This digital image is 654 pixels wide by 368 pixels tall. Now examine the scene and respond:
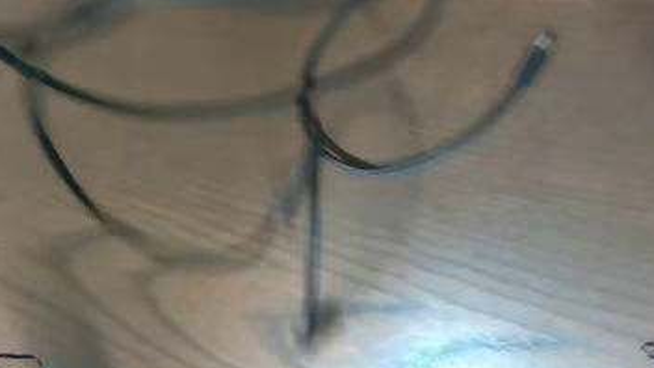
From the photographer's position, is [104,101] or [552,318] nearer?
[552,318]

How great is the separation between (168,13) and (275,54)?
0.329 feet

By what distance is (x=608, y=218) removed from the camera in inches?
12.09

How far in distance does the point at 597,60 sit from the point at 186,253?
28.9cm

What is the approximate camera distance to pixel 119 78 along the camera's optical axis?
0.464m

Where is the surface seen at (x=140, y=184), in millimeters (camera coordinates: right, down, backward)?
(-137, 1, -449)

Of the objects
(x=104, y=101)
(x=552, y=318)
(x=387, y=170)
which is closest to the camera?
(x=552, y=318)

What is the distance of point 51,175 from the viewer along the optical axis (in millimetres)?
492

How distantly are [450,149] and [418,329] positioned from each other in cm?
10.6

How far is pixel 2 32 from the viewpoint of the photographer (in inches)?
20.85

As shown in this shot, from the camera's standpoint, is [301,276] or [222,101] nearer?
[301,276]

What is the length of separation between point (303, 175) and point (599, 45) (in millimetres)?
187

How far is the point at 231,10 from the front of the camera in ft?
1.388

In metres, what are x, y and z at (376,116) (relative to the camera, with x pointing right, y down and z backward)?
(0.030, -0.041, -0.369)

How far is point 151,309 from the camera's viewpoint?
438mm

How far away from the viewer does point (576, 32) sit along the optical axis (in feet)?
1.054

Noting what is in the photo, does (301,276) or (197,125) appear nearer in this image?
(301,276)

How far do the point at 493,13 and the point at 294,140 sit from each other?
14.3cm

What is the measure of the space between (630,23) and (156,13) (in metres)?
0.319

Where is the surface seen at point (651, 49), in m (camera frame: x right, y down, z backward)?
(0.165, -0.069, -0.304)

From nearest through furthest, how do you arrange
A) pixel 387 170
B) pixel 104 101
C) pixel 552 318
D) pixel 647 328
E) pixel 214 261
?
1. pixel 647 328
2. pixel 552 318
3. pixel 387 170
4. pixel 214 261
5. pixel 104 101

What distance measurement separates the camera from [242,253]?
0.405 metres

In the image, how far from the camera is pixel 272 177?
39.9 centimetres
